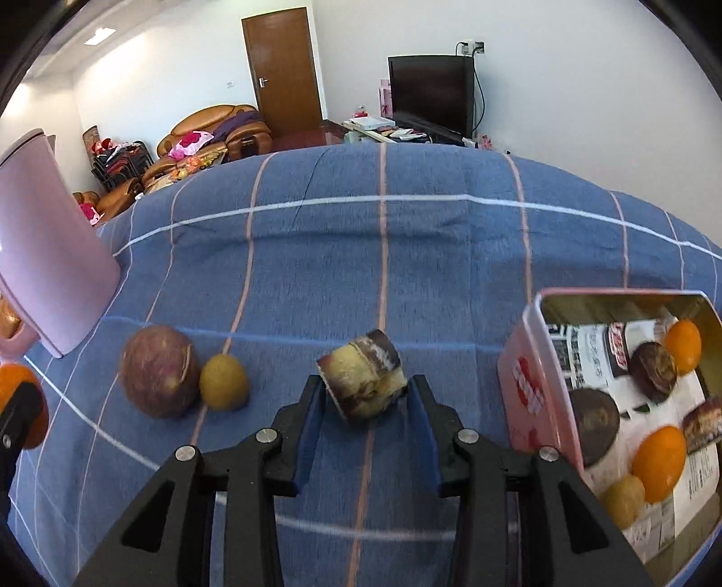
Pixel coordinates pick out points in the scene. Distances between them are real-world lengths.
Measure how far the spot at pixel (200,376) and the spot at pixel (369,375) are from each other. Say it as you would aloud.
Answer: three inches
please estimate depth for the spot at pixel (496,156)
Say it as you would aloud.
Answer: six inches
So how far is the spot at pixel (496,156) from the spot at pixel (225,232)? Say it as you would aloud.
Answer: eight inches
